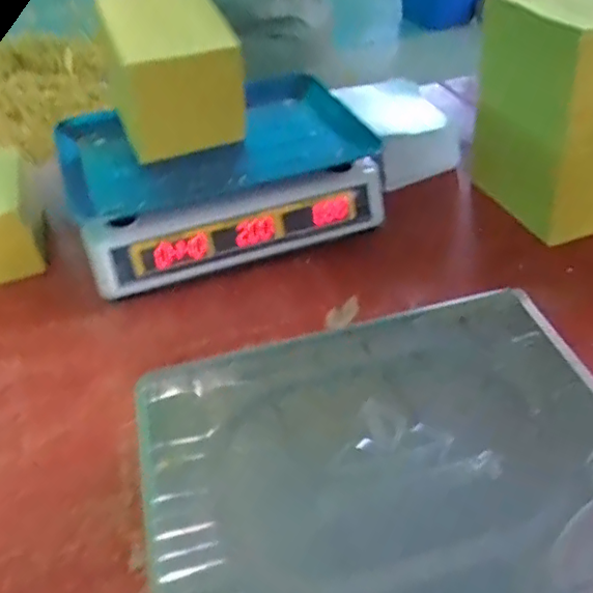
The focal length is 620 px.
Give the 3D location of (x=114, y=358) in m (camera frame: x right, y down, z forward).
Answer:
(-0.174, 0.059, 0.598)

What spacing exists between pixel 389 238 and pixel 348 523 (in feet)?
1.351

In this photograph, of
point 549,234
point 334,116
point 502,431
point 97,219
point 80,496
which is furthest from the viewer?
point 549,234

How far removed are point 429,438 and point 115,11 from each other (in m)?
0.538

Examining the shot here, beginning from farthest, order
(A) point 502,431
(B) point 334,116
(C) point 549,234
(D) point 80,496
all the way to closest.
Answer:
1. (C) point 549,234
2. (B) point 334,116
3. (D) point 80,496
4. (A) point 502,431

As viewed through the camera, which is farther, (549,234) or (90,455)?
(549,234)

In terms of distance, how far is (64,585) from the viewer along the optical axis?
436 millimetres

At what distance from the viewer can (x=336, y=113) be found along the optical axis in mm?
695

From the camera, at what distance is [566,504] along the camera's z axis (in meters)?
0.347

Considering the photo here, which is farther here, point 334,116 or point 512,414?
point 334,116

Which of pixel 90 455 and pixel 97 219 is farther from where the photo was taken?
pixel 97 219

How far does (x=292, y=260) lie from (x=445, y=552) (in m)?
0.401

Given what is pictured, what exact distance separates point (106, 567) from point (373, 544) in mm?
208

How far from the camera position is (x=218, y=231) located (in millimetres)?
640

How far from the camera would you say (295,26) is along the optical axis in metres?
1.892

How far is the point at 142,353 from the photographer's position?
1.945 ft

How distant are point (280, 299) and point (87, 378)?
20.6cm

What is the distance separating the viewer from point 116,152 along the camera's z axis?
2.246 ft

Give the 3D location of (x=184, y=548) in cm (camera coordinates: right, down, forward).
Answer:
(-6.3, 14.0, 34.7)

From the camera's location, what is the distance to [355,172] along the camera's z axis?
656mm

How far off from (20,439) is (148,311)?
171mm

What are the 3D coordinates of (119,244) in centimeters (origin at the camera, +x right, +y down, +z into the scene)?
(-17.3, -5.1, 61.0)

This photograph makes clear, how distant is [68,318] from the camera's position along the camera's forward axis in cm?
64.5
